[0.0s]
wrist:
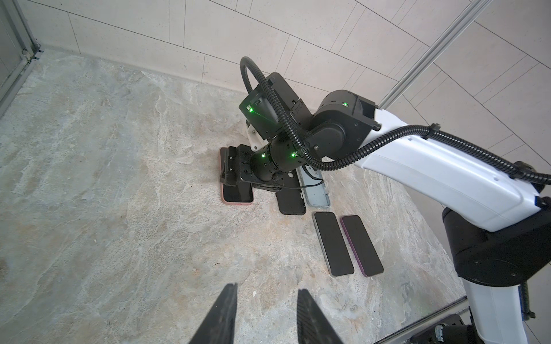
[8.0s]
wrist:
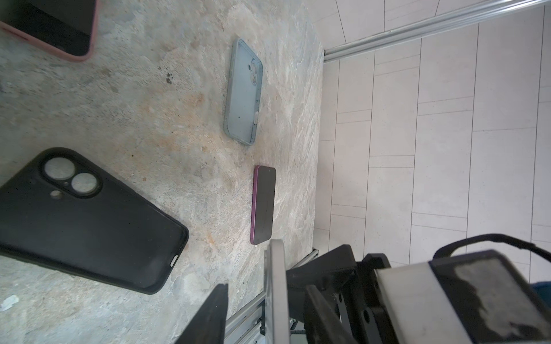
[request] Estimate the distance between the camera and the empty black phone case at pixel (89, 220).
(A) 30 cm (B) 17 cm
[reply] (B) 17 cm
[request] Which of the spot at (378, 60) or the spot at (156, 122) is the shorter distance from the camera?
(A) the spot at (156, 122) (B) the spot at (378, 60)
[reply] (A) the spot at (156, 122)
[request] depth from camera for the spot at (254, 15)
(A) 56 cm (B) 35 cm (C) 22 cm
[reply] (B) 35 cm
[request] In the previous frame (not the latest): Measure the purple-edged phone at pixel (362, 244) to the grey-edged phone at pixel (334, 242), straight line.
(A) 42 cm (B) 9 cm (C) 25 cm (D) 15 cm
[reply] (B) 9 cm
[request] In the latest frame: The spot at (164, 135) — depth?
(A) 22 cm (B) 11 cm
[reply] (A) 22 cm
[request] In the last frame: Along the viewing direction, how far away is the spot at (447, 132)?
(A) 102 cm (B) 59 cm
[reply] (B) 59 cm
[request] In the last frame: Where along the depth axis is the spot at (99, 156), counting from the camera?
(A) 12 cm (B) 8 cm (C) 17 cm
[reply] (C) 17 cm
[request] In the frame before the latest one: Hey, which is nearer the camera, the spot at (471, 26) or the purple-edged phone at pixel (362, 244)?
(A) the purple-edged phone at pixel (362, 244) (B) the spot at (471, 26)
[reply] (A) the purple-edged phone at pixel (362, 244)
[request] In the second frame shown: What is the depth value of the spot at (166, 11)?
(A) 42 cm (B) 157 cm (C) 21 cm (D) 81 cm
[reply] (C) 21 cm
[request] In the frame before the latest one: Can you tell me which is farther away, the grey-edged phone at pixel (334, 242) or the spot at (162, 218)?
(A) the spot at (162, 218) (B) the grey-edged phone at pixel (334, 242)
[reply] (B) the grey-edged phone at pixel (334, 242)
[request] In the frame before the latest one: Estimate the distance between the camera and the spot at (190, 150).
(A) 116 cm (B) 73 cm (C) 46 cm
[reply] (C) 46 cm
